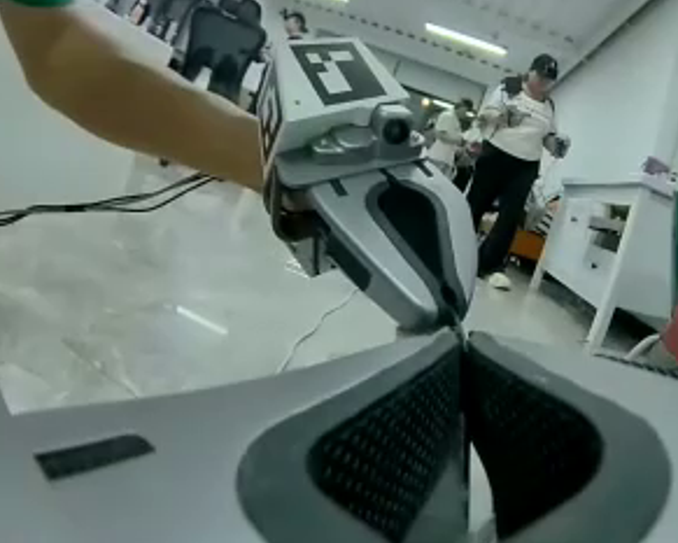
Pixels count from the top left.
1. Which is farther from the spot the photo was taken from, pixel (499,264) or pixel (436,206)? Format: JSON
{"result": "pixel (499,264)"}
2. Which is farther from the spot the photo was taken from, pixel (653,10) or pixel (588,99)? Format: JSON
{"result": "pixel (588,99)"}
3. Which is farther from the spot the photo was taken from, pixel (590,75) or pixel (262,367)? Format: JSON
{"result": "pixel (590,75)"}
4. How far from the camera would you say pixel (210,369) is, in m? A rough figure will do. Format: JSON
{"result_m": 0.7}
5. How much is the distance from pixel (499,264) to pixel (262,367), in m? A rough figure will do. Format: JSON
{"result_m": 1.8}
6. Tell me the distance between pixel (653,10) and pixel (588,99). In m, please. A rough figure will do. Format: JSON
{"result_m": 1.3}
